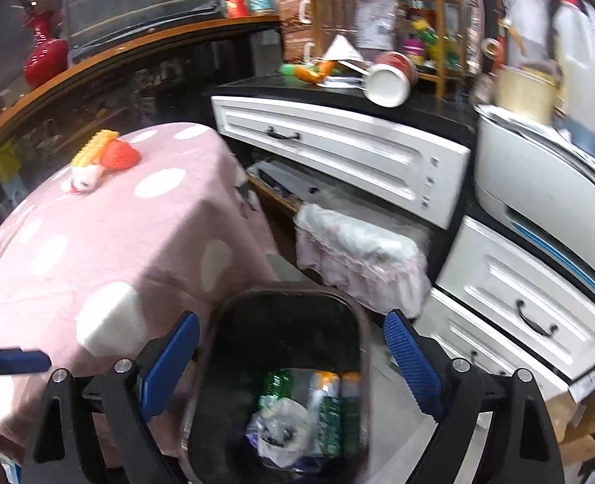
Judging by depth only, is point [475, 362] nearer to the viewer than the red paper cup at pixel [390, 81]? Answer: no
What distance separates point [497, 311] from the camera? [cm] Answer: about 35.4cm
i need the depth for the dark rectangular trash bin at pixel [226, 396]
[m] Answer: about 0.326m
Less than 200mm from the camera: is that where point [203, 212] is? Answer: no
